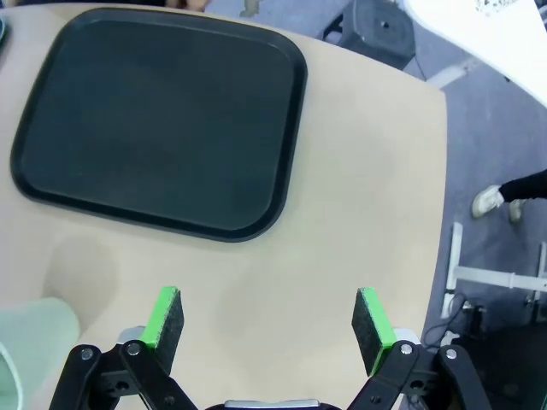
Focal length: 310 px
Which is nearer to the camera, would you say: the surface at (x=542, y=190) or the surface at (x=249, y=161)?
the surface at (x=249, y=161)

So how far is the surface at (x=174, y=325) from the surface at (x=396, y=300)?
33.9 cm

Judge whether the surface at (x=215, y=352) lies more than 64 cm away from the camera.
no

Find the depth of the surface at (x=322, y=372).
35.4 cm

how far apart the surface at (x=444, y=170) and the surface at (x=249, y=161)
28.5 cm

Would you say the surface at (x=444, y=170) lies more than 90 cm from where the camera is?
no

What distance separates the surface at (x=396, y=300) from the camera?
37.8 cm

If you stretched a string from the surface at (x=215, y=352) straight to the surface at (x=542, y=190), how long would it be?
161.1 cm

